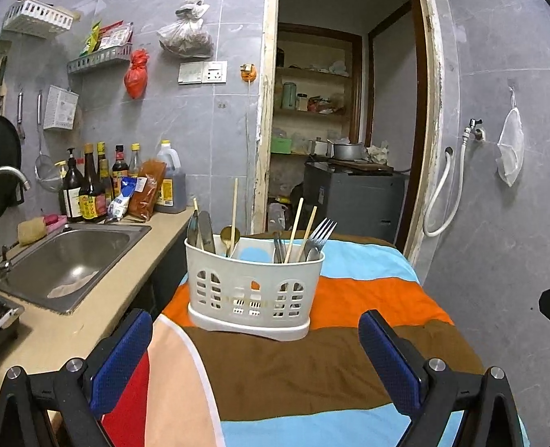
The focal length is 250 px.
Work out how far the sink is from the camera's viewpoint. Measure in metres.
0.613 m.
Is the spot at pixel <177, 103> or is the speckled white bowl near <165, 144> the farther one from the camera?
No speckled white bowl visible.
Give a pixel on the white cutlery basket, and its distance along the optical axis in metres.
<252, 282>, 0.303 m
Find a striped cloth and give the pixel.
<301, 368>
